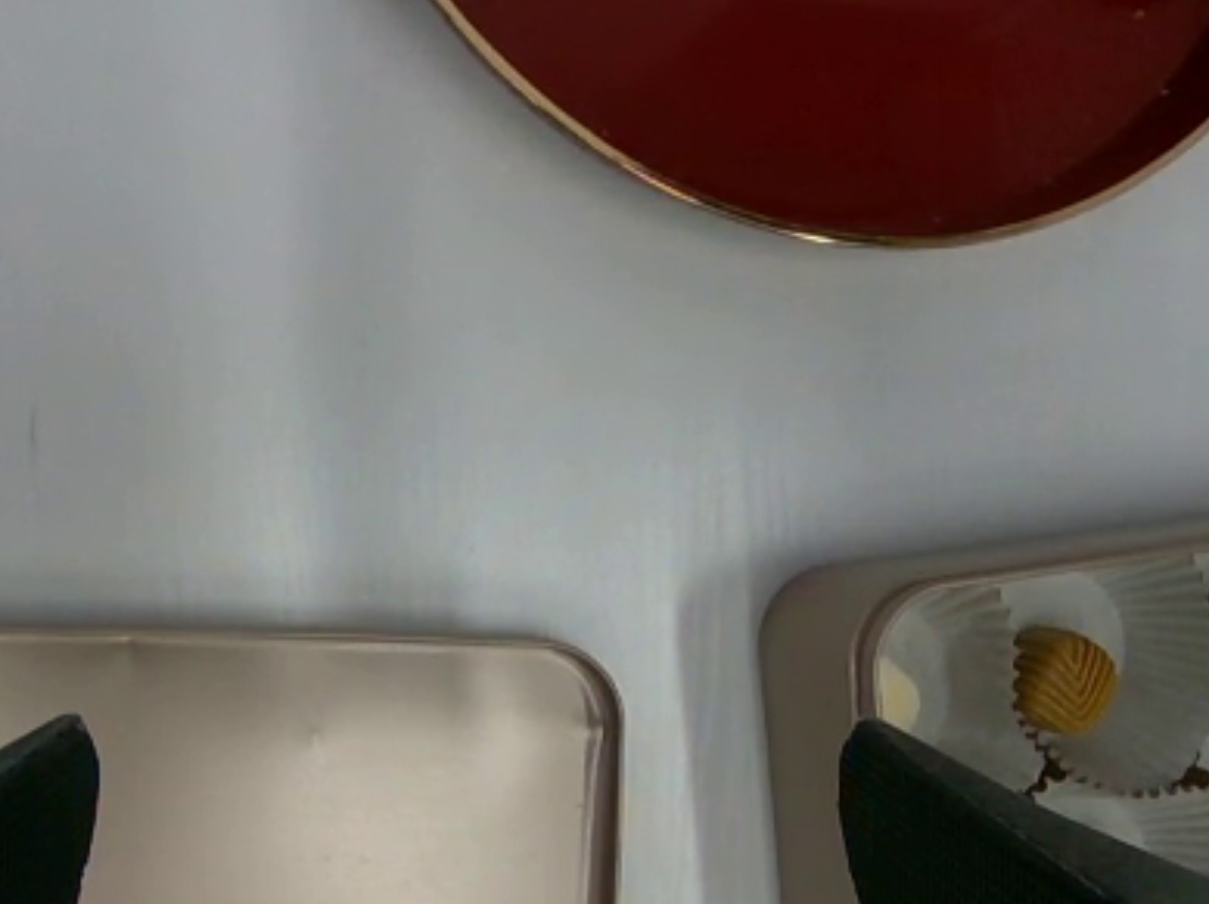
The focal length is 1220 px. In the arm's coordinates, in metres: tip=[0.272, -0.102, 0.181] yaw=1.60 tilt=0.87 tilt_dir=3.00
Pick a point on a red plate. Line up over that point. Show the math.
Red plate: pixel (834, 45)
Spot straight below the gripper: (342, 658)
Error right in the picture ≈ 0.130 m
Error up in the picture ≈ 0.163 m
Picture right, in the arm's axes = (cos(yaw), sin(yaw)) = (cos(1.60), sin(1.60)) = (-0.029, 1.000)
Picture up, in the arm's axes = (-sin(yaw), cos(yaw)) = (-1.000, -0.029)
Move = error right · picture right + error up · picture up = 0.130 · (-0.029, 1.000) + 0.163 · (-1.000, -0.029) = (-0.167, 0.125) m
Target = tip + move = (0.272, -0.102) + (-0.167, 0.125) = (0.105, 0.023) m
Length of the move = √((-0.167)² + 0.125²) = 0.209 m
Lined up already (within 0.02 m)? 0.209 ≥ 0.02, so no
